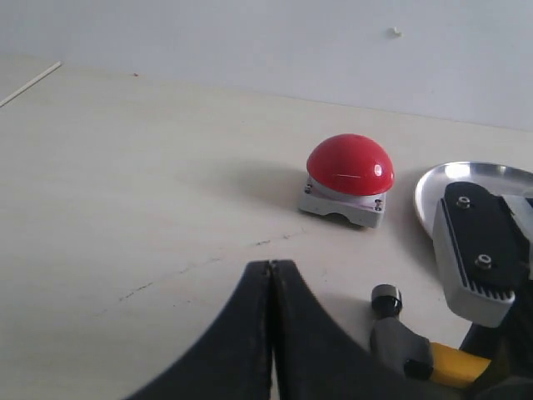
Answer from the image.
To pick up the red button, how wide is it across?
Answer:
0.087m
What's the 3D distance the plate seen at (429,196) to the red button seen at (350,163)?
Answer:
0.132m
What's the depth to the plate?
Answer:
0.480m
